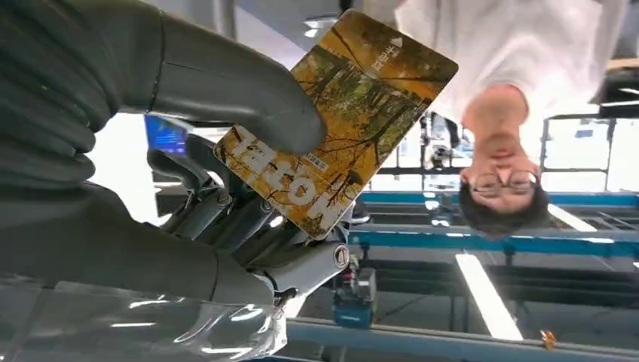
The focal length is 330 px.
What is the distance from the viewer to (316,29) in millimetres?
3611

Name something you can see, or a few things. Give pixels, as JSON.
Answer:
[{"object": "card", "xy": [339, 125]}]
